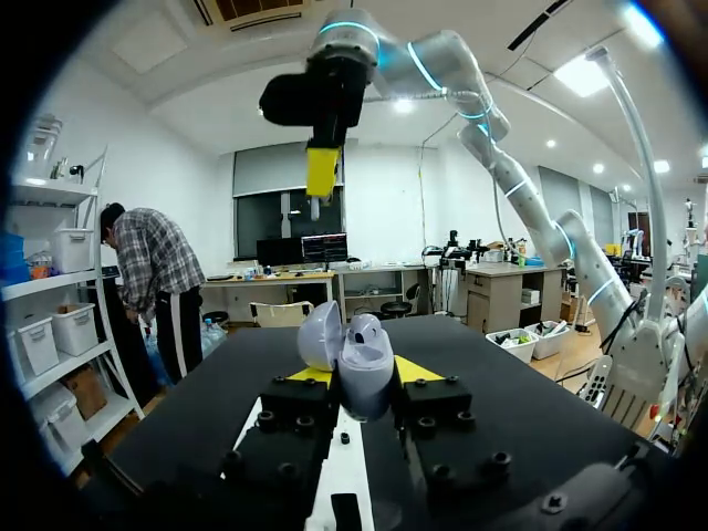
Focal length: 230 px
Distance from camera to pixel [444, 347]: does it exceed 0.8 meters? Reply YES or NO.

NO

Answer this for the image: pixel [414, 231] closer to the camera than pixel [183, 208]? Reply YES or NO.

NO

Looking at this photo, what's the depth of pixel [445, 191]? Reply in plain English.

Its depth is about 2.94 meters.

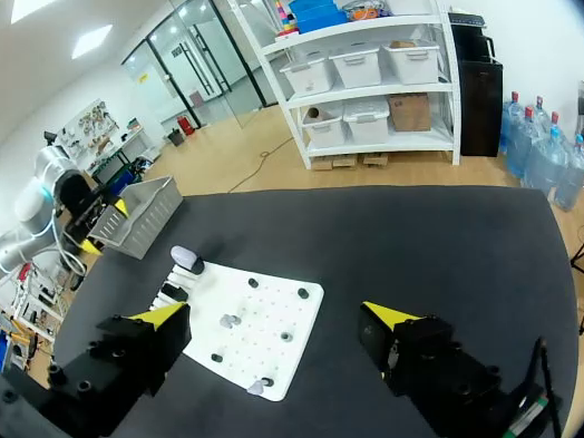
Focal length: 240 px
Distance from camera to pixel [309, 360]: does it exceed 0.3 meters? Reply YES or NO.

NO

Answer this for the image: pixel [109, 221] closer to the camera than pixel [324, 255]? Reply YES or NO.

NO

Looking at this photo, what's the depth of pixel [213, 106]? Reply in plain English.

Its depth is about 3.82 meters.

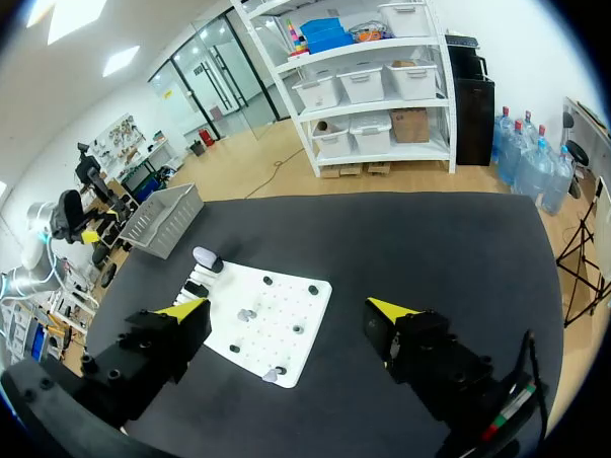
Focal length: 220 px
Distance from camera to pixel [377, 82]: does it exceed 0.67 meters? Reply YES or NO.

YES

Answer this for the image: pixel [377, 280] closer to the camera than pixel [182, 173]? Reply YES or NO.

YES

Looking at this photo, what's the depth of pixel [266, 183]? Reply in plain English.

Its depth is about 2.10 meters.

